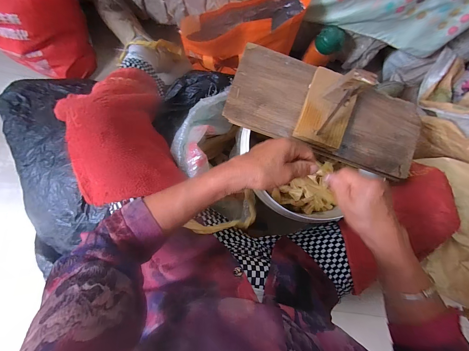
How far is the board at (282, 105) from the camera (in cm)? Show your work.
Edge pixels: (233, 80), (416, 144)
True size ≈ 33.7 cm
Size in the image = √((416 - 233)² + (144 - 80)²) = 194 px
Focal length ≈ 220 px
Distance = focal length · true size / size in the image = 220 · 33.7 / 194 = 38.2 cm
